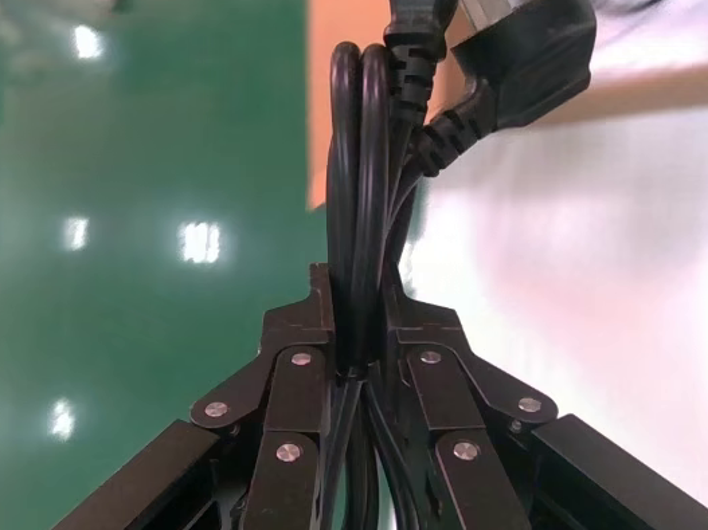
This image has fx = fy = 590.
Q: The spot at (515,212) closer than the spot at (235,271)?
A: yes
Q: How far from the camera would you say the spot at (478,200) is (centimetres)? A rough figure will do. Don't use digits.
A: thirty-eight centimetres
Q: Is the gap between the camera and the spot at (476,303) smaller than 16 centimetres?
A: no
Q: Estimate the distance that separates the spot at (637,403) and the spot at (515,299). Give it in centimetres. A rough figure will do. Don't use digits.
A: nine centimetres
